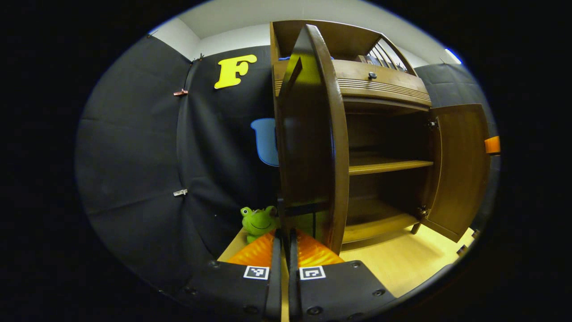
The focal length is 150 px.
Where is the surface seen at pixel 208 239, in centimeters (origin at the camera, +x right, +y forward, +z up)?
(-59.0, 81.9, -66.1)

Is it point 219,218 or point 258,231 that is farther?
point 219,218

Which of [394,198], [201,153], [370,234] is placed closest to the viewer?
[370,234]

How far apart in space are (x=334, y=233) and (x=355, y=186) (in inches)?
28.18

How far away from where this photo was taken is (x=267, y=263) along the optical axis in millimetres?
73

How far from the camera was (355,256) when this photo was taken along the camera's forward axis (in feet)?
1.303

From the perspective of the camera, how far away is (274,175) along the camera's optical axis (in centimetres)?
84.0

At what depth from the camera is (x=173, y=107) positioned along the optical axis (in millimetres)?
618

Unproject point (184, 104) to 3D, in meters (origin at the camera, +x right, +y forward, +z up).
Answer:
(-0.671, 0.698, 0.443)

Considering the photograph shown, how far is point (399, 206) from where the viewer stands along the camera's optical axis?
21.14 inches

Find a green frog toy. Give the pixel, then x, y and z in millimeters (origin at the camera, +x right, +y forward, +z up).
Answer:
[258, 221], at (-105, 501, -255)

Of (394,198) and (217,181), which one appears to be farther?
(217,181)

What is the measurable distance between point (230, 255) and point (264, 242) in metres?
0.538

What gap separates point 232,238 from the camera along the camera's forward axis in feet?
2.985

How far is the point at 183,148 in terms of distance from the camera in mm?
730

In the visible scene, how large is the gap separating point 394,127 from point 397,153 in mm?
164

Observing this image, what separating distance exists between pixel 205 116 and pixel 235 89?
266 mm

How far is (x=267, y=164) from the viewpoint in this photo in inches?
32.55
